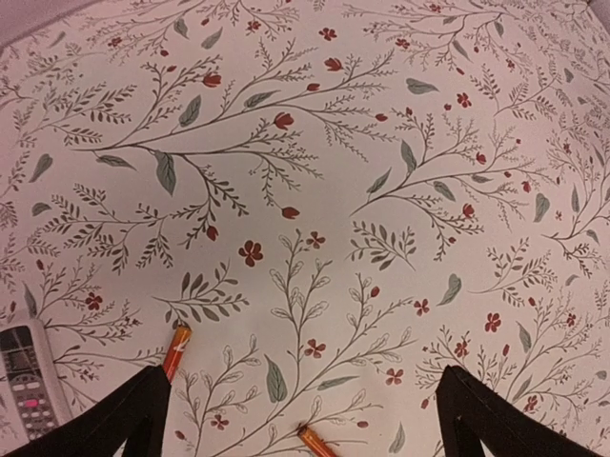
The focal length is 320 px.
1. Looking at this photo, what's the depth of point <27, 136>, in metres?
Estimated at 0.228 metres.
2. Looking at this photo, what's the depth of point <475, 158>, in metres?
Estimated at 0.252 metres.
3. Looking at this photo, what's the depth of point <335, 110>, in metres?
Estimated at 0.251 metres.
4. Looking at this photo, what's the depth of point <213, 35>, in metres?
Estimated at 0.262 metres.
